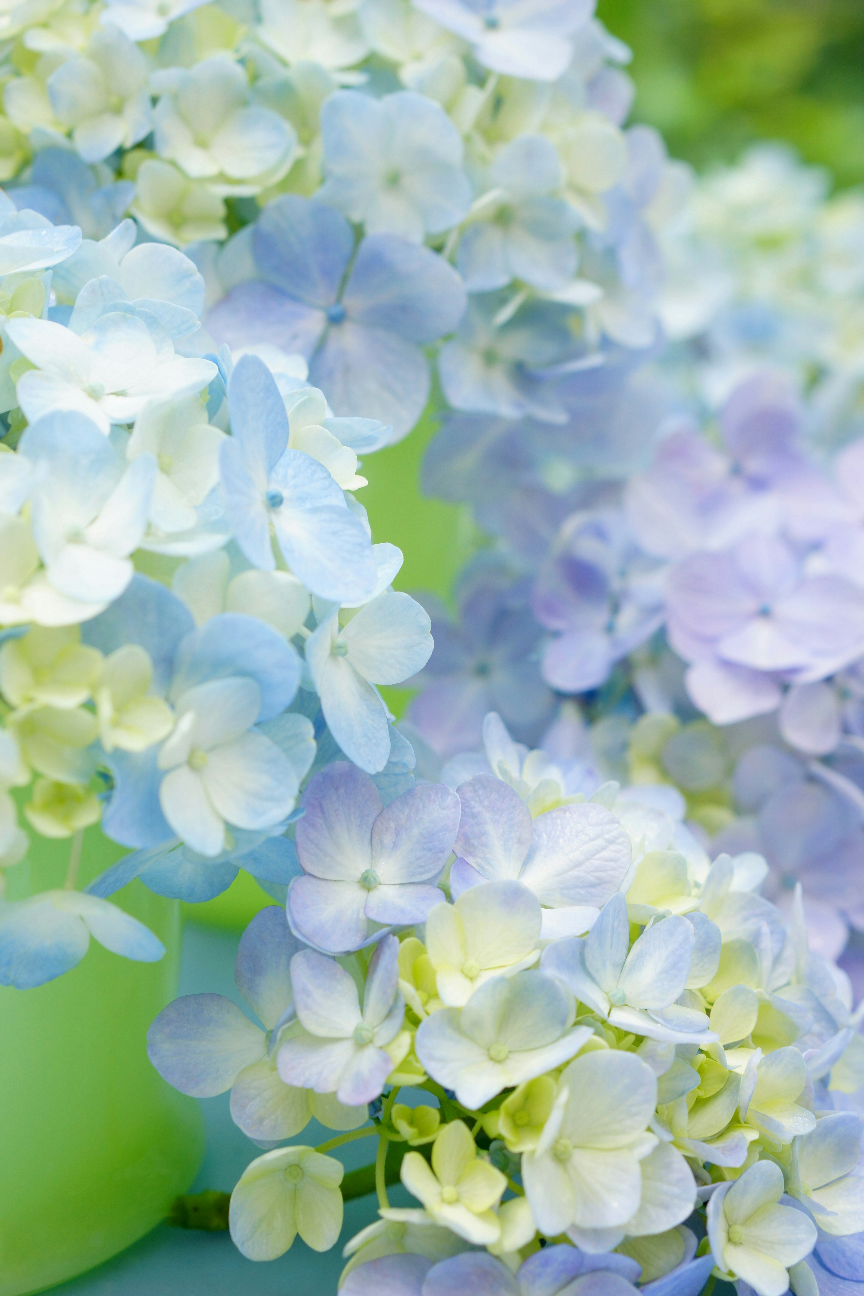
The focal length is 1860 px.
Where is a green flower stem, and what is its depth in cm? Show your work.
Location: (383, 1150)
Endpoints: (380, 1205), (394, 1085)
Size in the image = √((394 - 380)² + (1205 - 1085)²) = 121 px
Actual size ≈ 1.6 cm
Distance from the camera = focal length × actual size / size in the image = 1860 × 1.6 / 121 = 24.6 cm
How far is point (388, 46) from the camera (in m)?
0.338
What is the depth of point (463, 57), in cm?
34.2
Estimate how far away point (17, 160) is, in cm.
32.9
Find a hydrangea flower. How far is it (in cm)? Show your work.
Location: (342, 307)
Endpoints: (253, 245), (428, 366)
Size in the image = √((428 - 253)² + (366 - 245)²) = 213 px
Actual size ≈ 3.8 cm
Distance from the camera = focal length × actual size / size in the image = 1860 × 3.8 / 213 = 33.2 cm
